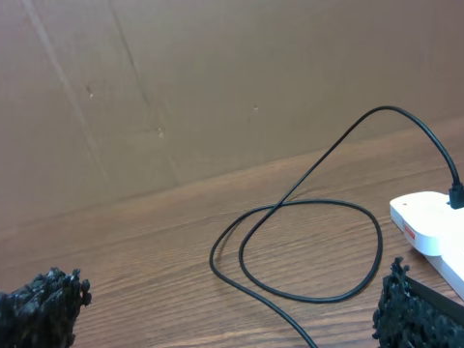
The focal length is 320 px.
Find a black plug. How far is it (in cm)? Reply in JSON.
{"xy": [459, 194], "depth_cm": 31.2}
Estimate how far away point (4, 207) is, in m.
0.69
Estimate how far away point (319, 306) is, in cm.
30.0
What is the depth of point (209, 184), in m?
0.62
